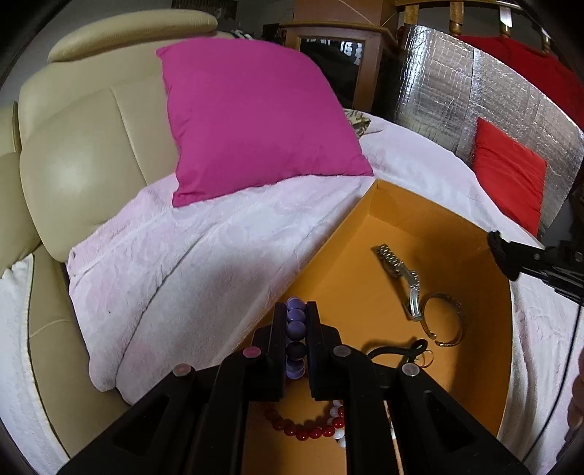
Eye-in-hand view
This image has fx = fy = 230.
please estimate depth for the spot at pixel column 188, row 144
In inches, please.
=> about 10.8 in
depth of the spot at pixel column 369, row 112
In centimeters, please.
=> about 73.0 cm
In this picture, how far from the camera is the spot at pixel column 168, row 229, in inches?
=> about 10.4 in
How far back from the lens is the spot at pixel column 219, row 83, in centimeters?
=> about 26.8 cm
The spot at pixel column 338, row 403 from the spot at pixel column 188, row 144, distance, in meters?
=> about 0.351 m
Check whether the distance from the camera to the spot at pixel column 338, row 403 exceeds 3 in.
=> yes
